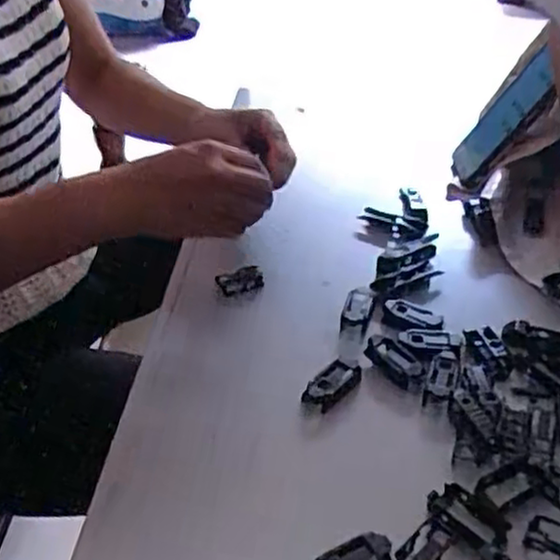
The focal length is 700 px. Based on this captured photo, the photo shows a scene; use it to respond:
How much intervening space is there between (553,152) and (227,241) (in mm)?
356

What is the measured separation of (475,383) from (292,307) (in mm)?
174

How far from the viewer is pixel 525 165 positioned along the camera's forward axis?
0.712m

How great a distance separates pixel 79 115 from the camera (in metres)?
1.085

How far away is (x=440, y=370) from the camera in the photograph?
1.668ft

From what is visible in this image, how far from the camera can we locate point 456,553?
0.407 meters

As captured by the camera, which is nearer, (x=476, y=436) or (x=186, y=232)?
(x=476, y=436)

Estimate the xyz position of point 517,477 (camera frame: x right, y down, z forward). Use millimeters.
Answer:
(149, 123, 439)

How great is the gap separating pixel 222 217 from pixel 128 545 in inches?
9.74

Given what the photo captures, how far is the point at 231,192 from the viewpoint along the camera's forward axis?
1.798 feet

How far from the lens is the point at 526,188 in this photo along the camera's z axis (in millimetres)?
721

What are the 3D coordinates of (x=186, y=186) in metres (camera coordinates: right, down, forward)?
(-0.072, -0.072, 0.535)

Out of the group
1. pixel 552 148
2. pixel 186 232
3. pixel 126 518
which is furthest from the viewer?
pixel 552 148

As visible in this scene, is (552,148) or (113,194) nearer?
(113,194)

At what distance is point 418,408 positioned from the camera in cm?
48.9

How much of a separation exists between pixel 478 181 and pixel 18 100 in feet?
1.481

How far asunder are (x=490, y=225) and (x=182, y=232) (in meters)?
0.308

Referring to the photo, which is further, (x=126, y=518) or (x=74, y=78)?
(x=74, y=78)

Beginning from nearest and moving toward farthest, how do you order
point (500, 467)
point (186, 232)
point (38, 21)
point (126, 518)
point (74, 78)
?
point (500, 467) < point (126, 518) < point (186, 232) < point (38, 21) < point (74, 78)

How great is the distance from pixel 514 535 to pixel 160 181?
340mm

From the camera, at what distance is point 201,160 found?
21.00 inches

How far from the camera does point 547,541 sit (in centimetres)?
40.9

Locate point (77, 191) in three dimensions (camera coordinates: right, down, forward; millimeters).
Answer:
(-151, -66, 523)
